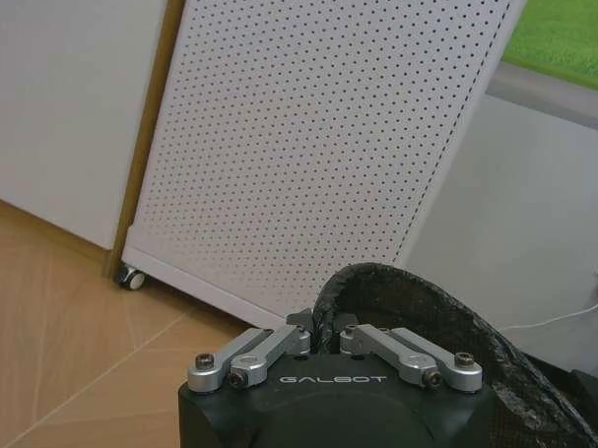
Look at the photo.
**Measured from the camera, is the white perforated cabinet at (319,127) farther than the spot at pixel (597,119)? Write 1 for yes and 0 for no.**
0

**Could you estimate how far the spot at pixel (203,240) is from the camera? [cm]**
Approximately 78.4 cm.

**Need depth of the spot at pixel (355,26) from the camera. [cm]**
About 63.7 cm from the camera.

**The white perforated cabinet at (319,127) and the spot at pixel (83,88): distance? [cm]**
48.6 cm or so.

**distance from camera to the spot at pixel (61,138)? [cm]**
Looks like 81.3 cm.

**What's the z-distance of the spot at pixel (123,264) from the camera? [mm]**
849 mm.

